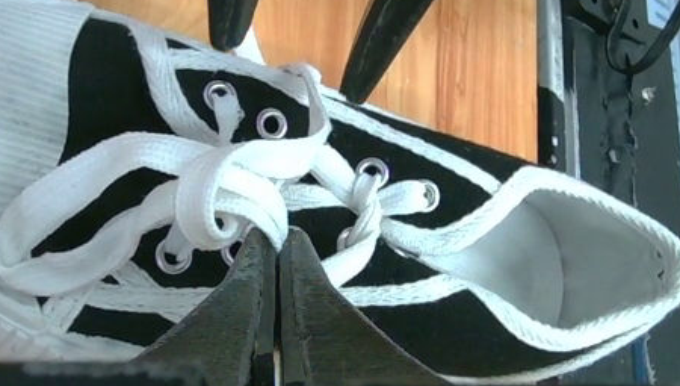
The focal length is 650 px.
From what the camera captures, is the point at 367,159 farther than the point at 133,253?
Yes

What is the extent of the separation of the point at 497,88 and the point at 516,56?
25 mm

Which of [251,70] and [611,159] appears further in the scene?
[611,159]

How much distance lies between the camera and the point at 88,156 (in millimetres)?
125

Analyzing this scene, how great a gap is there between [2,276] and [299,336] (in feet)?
0.27

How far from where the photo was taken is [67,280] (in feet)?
0.46

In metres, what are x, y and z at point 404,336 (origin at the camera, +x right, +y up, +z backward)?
(0.016, -0.038, -0.175)

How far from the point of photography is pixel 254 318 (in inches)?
3.72

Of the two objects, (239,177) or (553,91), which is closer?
(239,177)

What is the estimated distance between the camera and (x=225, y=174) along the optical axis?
12.0 centimetres

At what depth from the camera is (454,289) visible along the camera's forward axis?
0.17 m

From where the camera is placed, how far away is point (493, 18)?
32.1cm

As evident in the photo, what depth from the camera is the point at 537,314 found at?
0.25 metres

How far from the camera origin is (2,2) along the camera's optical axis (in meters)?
0.14

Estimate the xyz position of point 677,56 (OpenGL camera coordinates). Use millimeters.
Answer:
(212, 86, -427)

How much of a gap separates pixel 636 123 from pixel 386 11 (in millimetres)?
304

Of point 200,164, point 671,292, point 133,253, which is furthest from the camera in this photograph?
point 671,292

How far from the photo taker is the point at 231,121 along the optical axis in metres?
0.16

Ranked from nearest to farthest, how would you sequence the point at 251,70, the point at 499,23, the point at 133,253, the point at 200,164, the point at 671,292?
the point at 200,164 → the point at 133,253 → the point at 251,70 → the point at 671,292 → the point at 499,23

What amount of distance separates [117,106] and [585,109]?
276mm

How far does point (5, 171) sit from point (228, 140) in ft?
0.17

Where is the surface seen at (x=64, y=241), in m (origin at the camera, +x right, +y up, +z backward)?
(-0.061, -0.011, -0.140)

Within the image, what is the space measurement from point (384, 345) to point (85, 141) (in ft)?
0.31
